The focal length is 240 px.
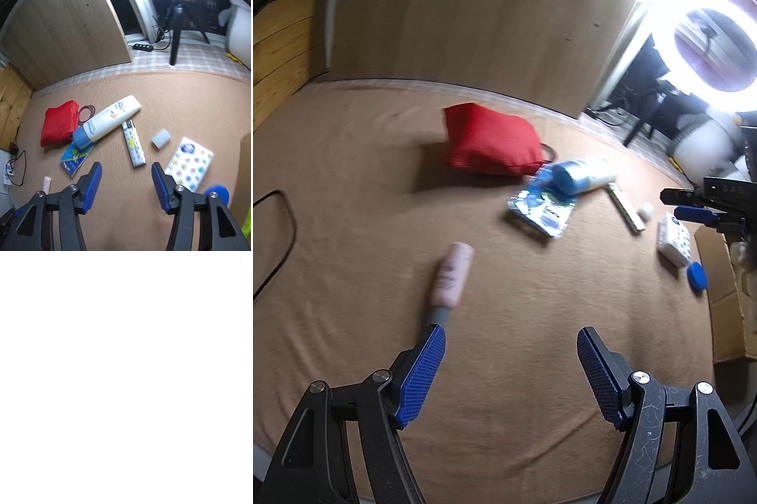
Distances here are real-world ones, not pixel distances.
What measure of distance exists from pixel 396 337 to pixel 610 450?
0.739 ft

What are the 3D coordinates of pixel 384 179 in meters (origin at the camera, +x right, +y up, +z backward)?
(-0.130, 0.079, -0.227)

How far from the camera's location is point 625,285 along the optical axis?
24.7cm

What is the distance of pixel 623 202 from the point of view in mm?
305

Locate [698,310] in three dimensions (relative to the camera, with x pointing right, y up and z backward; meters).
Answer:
(0.298, -0.086, -0.271)

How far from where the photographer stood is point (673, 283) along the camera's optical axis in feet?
0.91

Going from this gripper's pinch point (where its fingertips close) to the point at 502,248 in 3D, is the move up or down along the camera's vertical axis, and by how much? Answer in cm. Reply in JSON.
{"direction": "up", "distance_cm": 4.5}

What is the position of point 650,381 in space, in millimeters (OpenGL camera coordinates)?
(51, -45, -64)

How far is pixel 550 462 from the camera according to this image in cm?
14.1

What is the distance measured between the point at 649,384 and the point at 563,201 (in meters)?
0.23

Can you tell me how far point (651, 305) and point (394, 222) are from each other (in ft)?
0.99

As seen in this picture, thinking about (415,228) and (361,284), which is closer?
(361,284)

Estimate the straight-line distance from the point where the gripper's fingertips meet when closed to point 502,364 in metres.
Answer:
0.07

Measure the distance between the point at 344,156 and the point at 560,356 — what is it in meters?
0.33

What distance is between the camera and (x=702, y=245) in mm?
330

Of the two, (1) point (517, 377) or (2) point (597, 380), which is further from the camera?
(1) point (517, 377)

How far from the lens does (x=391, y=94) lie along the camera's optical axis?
0.31m

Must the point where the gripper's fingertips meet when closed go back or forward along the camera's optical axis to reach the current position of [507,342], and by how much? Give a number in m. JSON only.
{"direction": "forward", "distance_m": 0.057}

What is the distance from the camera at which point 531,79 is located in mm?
360

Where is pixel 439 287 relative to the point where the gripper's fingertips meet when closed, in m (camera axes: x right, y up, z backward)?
(-0.053, 0.015, -0.047)

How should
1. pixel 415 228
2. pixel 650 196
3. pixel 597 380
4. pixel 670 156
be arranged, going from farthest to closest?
pixel 670 156
pixel 650 196
pixel 415 228
pixel 597 380

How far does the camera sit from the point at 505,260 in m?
0.22

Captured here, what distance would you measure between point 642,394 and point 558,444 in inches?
5.84

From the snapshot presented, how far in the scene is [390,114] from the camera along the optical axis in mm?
281

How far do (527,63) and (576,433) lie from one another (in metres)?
0.54

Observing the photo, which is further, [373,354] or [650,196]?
[650,196]

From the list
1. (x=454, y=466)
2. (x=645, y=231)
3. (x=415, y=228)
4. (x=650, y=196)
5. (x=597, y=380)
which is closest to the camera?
(x=597, y=380)
